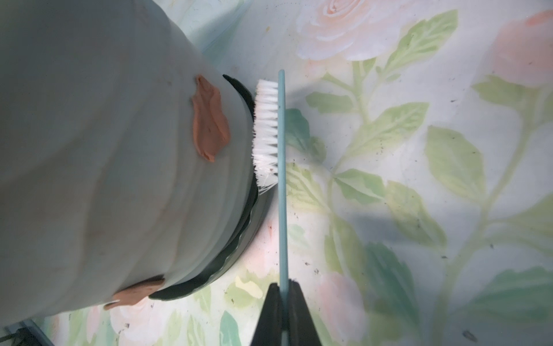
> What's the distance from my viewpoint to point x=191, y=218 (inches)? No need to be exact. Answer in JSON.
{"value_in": 5}
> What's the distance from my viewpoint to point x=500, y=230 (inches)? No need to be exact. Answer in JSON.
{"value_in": 4}
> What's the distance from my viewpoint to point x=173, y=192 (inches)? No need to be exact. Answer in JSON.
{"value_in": 4}
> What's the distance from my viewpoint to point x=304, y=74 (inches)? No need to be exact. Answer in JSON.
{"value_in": 8}
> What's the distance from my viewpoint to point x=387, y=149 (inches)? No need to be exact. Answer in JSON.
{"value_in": 5}
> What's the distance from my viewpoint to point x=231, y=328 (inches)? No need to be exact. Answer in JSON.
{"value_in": 6}
